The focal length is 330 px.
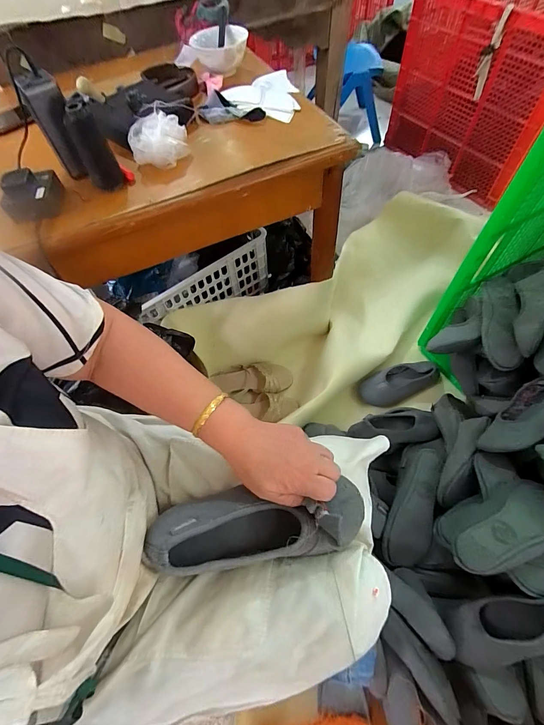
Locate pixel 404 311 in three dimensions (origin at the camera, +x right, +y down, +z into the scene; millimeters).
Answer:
(409, -158, 1028)

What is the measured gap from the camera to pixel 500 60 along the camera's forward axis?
1.02 m

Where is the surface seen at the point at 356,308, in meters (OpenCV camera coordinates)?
(0.264, -0.169, 1.047)

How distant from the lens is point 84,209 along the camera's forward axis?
0.53m

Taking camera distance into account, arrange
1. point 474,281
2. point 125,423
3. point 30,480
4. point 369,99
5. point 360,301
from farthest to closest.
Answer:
point 369,99 > point 360,301 > point 474,281 > point 125,423 > point 30,480

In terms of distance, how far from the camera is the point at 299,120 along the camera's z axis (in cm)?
62.2

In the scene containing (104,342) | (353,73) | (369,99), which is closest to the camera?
(104,342)

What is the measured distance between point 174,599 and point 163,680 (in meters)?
0.07

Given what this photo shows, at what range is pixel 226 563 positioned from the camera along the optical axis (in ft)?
1.11

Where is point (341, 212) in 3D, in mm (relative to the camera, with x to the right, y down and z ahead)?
(257, -554, 1230)

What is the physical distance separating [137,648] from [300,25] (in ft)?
4.71

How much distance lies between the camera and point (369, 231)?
112.7cm

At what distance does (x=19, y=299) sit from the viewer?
26.1 centimetres

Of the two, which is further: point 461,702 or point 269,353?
point 269,353

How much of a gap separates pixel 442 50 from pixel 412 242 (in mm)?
750

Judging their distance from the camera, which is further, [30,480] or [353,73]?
[353,73]

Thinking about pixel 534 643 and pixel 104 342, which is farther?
pixel 534 643

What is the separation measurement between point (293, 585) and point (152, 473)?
21.2 centimetres

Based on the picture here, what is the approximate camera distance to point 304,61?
1766 mm

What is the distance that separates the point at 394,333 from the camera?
0.99 metres

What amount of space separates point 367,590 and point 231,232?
575 millimetres

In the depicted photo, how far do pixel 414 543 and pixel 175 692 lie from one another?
0.52m

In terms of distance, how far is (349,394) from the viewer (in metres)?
0.95
